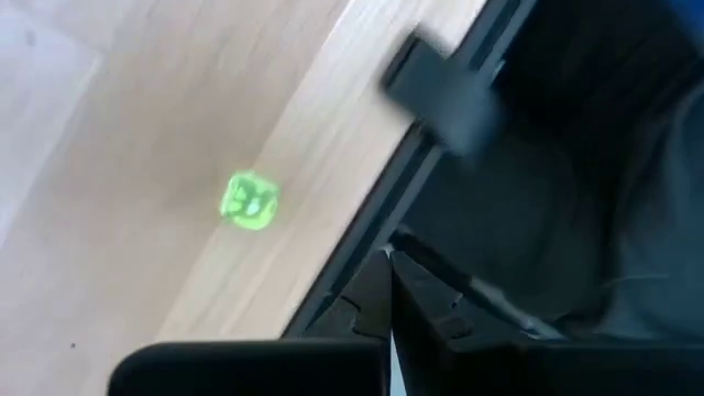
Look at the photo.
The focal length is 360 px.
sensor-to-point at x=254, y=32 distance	10 centimetres
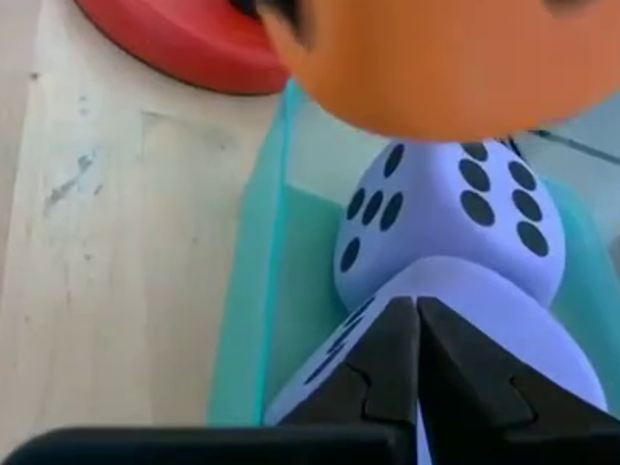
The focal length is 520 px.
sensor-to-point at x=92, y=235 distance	21 centimetres
